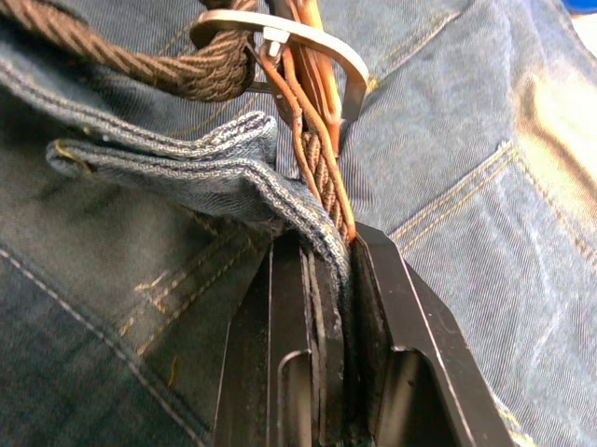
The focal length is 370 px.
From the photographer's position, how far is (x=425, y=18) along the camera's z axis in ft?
0.774

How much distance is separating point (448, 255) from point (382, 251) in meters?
0.114

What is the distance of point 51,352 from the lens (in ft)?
0.306

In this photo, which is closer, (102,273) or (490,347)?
(102,273)

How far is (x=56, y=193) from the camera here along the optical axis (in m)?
0.107

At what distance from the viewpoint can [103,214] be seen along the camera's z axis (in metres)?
0.110

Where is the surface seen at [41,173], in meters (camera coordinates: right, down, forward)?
(-0.076, -0.014, 0.107)

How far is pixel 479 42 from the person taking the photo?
9.33 inches

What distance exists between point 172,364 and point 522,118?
10.30 inches

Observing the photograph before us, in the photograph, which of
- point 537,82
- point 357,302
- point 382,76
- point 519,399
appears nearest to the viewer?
point 357,302

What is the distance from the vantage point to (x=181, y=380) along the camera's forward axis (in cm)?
10.1

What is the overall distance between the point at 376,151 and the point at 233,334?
13.4 centimetres

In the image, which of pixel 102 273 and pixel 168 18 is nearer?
pixel 102 273

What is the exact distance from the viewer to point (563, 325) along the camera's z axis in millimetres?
187

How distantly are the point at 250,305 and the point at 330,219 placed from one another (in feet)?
0.077

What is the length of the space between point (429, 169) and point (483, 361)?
0.094 m

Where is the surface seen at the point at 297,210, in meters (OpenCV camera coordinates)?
(0.000, -0.002, 0.070)

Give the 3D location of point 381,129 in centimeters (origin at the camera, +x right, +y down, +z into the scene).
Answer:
(4.1, -4.6, 18.1)

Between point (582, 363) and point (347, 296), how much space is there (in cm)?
18.4

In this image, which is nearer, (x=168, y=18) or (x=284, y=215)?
(x=284, y=215)

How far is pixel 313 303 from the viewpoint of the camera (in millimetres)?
64

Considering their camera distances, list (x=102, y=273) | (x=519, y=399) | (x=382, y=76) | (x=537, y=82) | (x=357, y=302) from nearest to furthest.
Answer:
(x=357, y=302)
(x=102, y=273)
(x=519, y=399)
(x=382, y=76)
(x=537, y=82)

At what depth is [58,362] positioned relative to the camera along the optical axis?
0.305 ft
